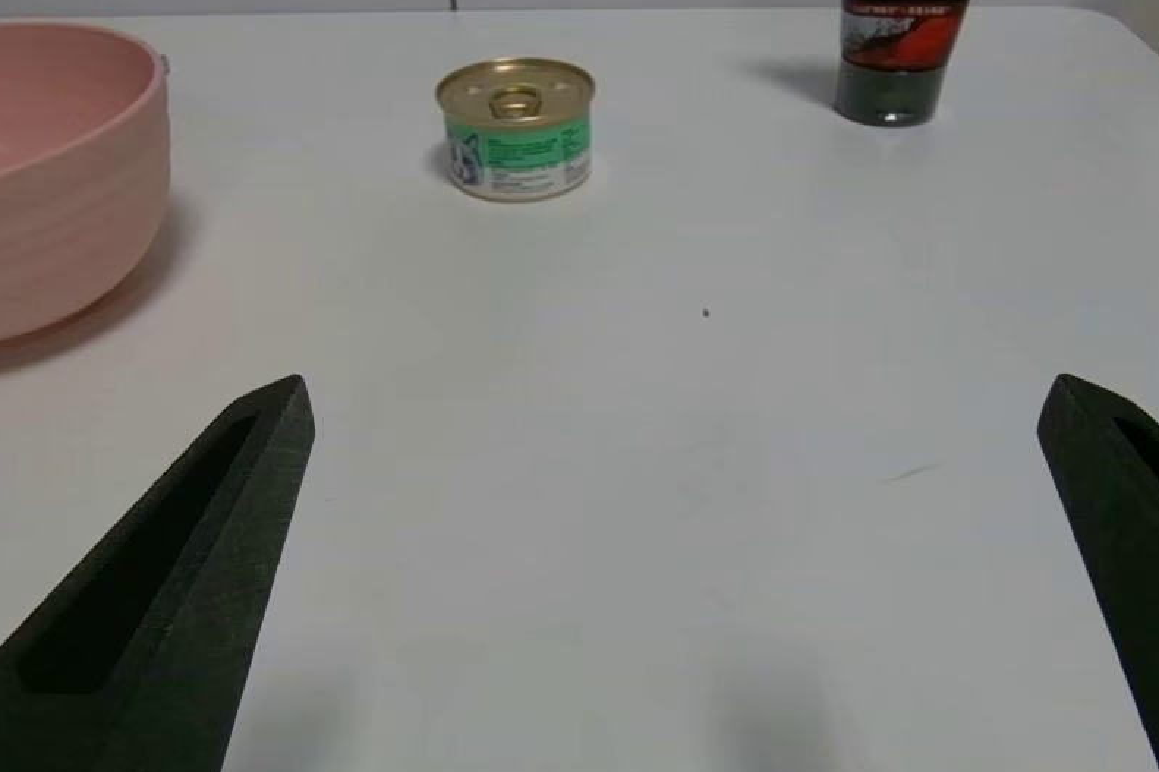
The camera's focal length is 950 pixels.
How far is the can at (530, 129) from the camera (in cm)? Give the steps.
Physical size ≈ 5.9 cm
Opposite edges: (446, 129), (591, 129)
Apparent size = 591 - 446 = 145 px
Distance from the camera = focal length × physical size / apparent size = 950 × 5.9 / 145 = 38.7 cm
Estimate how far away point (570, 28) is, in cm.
55.8
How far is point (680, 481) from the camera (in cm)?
27.0
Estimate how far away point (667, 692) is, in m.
0.218
